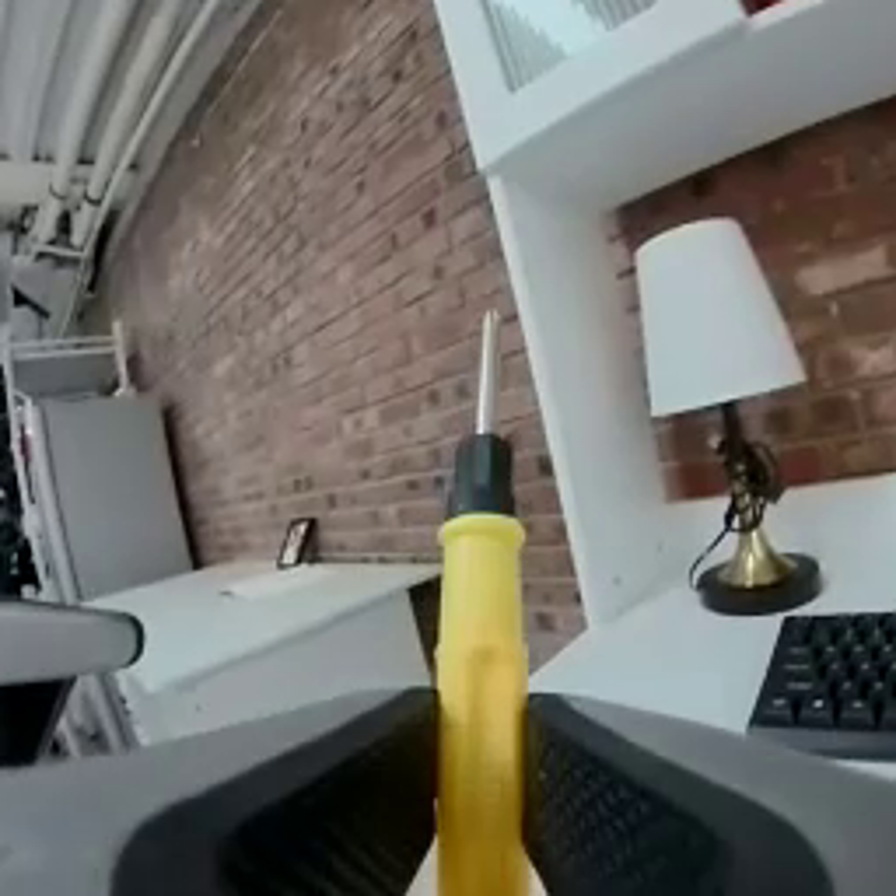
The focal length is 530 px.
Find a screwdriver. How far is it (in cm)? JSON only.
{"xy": [481, 708], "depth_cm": 10.4}
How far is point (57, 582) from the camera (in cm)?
167.6
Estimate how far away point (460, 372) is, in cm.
102.5
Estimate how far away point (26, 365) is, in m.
2.067
